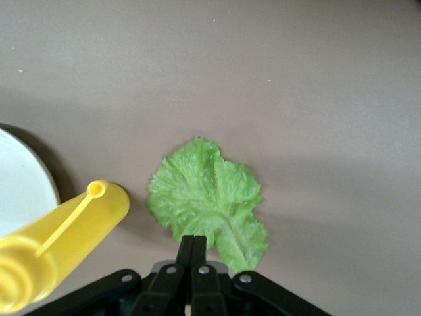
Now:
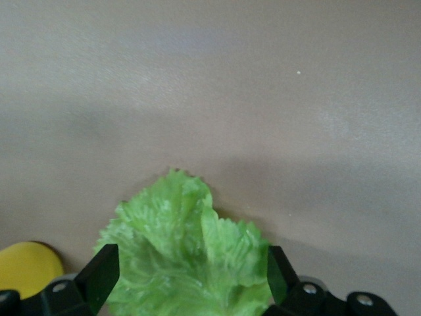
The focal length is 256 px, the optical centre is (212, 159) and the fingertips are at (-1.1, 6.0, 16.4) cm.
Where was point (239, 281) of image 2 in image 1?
[235, 199]
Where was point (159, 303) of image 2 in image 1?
[188, 216]
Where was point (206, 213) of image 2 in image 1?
[217, 160]
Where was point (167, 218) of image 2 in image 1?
[195, 163]
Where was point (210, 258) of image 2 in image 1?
[219, 185]
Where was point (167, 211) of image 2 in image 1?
[195, 160]
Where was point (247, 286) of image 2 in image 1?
[240, 203]
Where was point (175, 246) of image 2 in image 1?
[199, 180]
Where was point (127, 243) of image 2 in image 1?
[169, 181]
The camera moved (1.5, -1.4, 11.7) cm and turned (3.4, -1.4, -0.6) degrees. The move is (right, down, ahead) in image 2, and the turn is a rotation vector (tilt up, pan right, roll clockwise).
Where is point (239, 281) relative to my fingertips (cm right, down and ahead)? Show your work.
Same point in image 1: (235, 199)
Lens distortion: small
Corrected for the turn = (235, 199) rotated by (-3.4, 1.4, 0.6) degrees = (241, 215)
Parallax in y = 215 - 281 = -66 px
Pixels from centre = 215 - 159 = 56 px
Depth = (focal length · move down - pixels from centre · move ahead) / parallax = (256 · (-1.4) - 56 · 11.7) / (-66) = (-358.4 - 655.2) / (-66) = -1013.6 / (-66) = 15.4 cm
Right of the camera = (x - centre x) · depth / focal length = (239 - 212) · 15.4 / 256 = 1.6 cm
Down from the camera = (y - centre y) · depth / focal length = (281 - 159) · 15.4 / 256 = 7.3 cm
From the fingertips = (right, down, depth) - fingertips = (1.6, 7.3, 15.4) - (-1.1, 6.0, 16.4) = (2.7, 1.3, -1.0) cm
Would the fingertips close on that exact spot? maybe
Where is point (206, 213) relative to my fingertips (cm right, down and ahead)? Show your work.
Same point in image 1: (217, 160)
Lens distortion: small
Corrected for the turn = (217, 160) rotated by (-3.4, 1.4, 0.6) degrees = (223, 175)
Parallax in y = 175 - 213 = -38 px
Pixels from centre = 175 - 159 = 16 px
Depth = (focal length · move down - pixels from centre · move ahead) / parallax = (256 · (-1.4) - 16 · 11.7) / (-38) = (-358.4 - 187.2) / (-38) = -545.6 / (-38) = 14.4 cm
Right of the camera = (x - centre x) · depth / focal length = (206 - 212) · 14.4 / 256 = -0.3 cm
Down from the camera = (y - centre y) · depth / focal length = (213 - 159) · 14.4 / 256 = 3.0 cm
From the fingertips = (right, down, depth) - fingertips = (-0.3, 3.0, 14.4) - (-1.1, 6.0, 16.4) = (0.8, -3.0, -2.0) cm
Would the fingertips close on that exact spot? no
